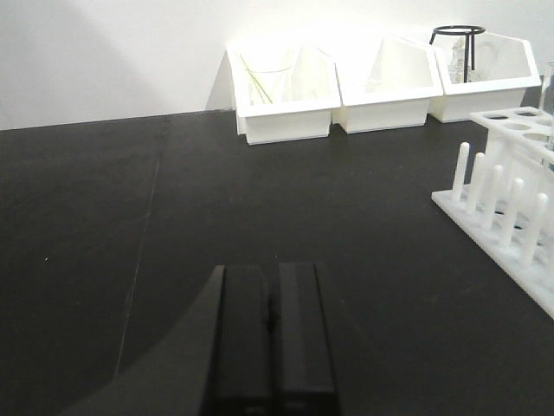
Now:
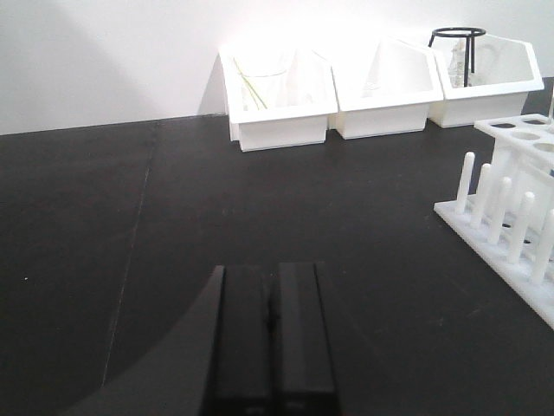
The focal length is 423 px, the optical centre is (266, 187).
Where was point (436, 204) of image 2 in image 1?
[434, 193]
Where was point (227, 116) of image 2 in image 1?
[234, 111]
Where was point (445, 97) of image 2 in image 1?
[445, 93]
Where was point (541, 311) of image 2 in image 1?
[528, 289]
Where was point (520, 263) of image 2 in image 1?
[511, 247]
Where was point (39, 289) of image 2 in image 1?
[60, 268]
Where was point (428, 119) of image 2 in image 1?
[429, 114]
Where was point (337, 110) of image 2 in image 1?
[340, 105]
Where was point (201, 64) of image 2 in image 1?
[209, 61]
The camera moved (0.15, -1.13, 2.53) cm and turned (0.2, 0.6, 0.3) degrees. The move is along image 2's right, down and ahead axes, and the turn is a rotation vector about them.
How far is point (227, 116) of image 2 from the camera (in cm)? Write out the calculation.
Same point in image 1: (234, 111)
Lens distortion: small
Corrected for the turn = (234, 111) rotated by (-0.2, -0.6, -0.3) degrees = (229, 113)
Disparity in y = 113 - 116 = -3 px, too small to triangulate
Depth by eye: about 79.4 cm
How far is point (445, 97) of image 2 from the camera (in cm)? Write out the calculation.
Same point in image 1: (445, 93)
Lens distortion: small
Corrected for the turn = (445, 93) rotated by (-0.2, -0.6, -0.3) degrees = (439, 94)
Disparity in x = 439 - 445 = -6 px, too small to triangulate
Depth by eye: about 62.4 cm
